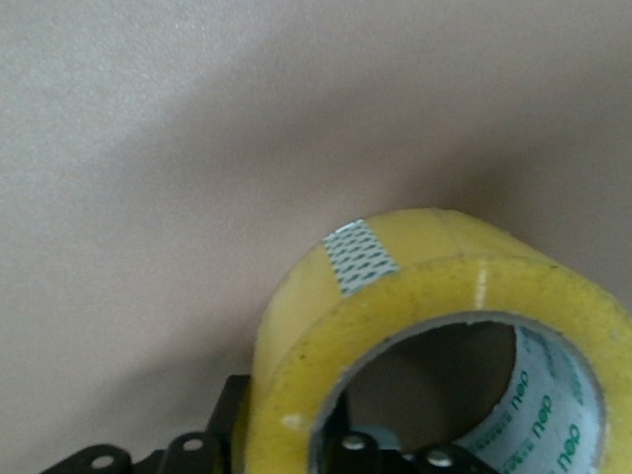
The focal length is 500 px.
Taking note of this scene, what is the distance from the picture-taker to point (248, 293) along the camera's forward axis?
161 millimetres

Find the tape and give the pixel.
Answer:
[452,329]

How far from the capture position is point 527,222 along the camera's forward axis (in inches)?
6.49

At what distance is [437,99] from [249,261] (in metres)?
0.077

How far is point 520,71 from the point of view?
0.496 feet

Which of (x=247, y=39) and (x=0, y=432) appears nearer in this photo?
(x=247, y=39)

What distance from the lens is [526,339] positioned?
16.6 centimetres

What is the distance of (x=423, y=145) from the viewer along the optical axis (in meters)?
0.154

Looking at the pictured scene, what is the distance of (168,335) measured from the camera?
0.162 m

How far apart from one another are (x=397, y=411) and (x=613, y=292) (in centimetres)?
8.7

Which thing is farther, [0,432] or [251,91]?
[0,432]

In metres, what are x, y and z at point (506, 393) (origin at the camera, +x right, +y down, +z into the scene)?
(0.068, 0.056, 0.179)

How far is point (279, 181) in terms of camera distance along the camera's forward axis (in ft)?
0.502

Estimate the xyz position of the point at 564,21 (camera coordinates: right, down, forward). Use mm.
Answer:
(76, -66, 149)

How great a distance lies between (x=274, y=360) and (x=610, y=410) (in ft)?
0.284

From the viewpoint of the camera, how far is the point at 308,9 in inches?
5.53

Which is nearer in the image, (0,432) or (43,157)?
(43,157)

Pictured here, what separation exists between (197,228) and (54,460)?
9.6cm
